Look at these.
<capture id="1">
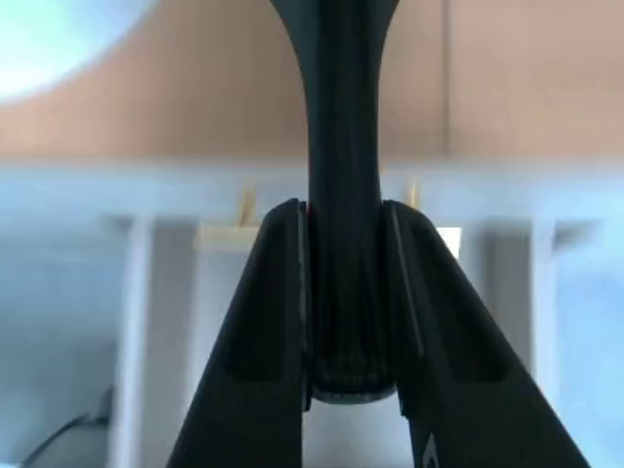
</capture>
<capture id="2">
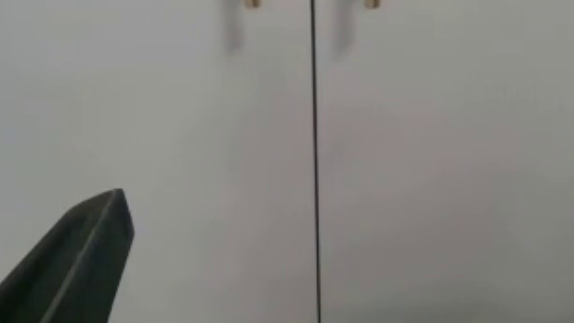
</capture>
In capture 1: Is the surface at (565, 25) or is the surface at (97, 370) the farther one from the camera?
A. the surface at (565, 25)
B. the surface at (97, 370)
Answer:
B
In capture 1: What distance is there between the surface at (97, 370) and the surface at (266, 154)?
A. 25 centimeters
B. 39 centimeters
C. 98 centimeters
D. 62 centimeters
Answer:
C
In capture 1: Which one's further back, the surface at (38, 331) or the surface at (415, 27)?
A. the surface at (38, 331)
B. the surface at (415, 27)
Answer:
A
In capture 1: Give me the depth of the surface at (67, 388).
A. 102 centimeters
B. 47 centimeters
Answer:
A
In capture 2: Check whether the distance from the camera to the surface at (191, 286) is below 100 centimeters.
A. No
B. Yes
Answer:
B
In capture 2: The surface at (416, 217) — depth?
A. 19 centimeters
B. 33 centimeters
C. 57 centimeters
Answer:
C
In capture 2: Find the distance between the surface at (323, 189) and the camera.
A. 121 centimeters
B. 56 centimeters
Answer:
B
